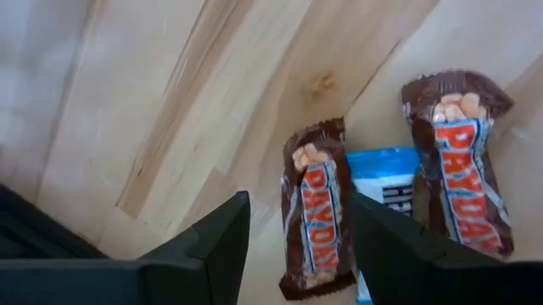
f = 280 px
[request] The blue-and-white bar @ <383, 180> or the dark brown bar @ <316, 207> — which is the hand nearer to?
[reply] the dark brown bar
